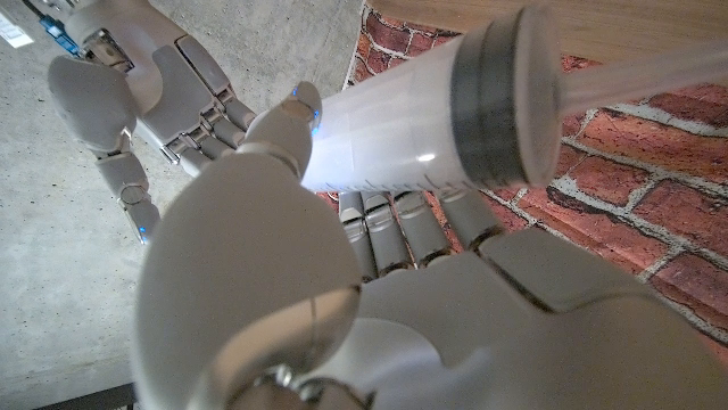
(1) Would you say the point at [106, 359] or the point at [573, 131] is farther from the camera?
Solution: The point at [106, 359], I'd say.
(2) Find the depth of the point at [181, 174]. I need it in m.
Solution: Close to 0.752 meters.
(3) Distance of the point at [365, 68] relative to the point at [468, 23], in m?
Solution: It comes to 0.411 meters.
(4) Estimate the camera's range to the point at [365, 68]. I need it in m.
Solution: It's about 0.886 meters away.
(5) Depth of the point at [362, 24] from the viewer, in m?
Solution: I'd estimate 0.836 meters.
